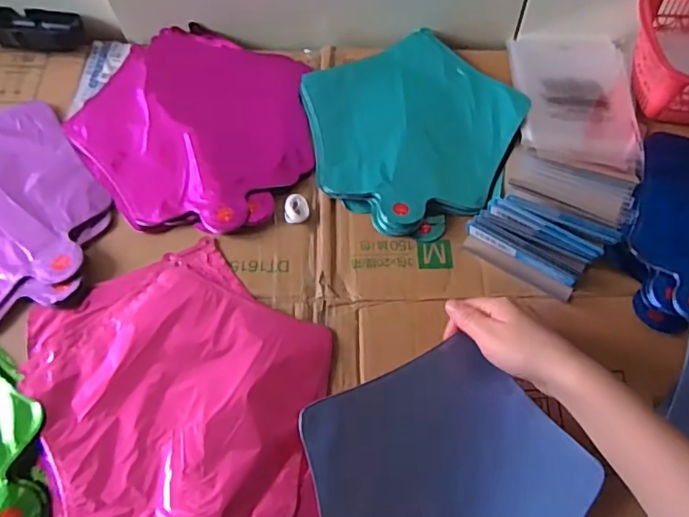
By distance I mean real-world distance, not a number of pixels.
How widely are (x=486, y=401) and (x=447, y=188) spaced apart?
8.90 inches

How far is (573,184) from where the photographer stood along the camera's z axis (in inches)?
21.48

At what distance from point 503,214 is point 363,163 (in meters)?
0.15

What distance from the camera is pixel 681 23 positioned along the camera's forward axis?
0.63 metres

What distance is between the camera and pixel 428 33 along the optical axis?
670mm

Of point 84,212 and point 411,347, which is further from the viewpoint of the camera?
point 84,212

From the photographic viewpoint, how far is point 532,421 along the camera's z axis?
1.393 ft

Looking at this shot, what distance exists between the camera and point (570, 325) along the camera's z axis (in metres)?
0.48

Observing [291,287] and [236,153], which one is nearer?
[291,287]

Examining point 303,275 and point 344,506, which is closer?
point 344,506

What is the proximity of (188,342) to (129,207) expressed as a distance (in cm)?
16.3

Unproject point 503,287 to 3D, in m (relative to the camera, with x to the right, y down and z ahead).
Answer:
(0.154, 0.029, 0.506)

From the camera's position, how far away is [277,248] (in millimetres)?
540

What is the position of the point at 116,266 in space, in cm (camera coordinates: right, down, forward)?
(-21.0, 1.0, 53.6)

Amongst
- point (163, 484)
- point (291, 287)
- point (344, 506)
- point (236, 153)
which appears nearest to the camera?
point (344, 506)

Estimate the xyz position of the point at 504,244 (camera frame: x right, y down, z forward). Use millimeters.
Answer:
(154, -12, 505)

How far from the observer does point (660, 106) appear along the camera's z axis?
580 millimetres

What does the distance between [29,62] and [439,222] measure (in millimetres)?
504

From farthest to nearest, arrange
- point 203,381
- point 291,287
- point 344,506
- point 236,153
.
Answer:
point 236,153
point 291,287
point 203,381
point 344,506

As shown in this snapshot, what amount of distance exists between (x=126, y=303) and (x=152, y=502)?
180mm

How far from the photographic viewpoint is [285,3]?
0.68m

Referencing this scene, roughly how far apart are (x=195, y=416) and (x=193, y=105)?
13.14 inches

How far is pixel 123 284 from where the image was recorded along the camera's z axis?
1.716 feet
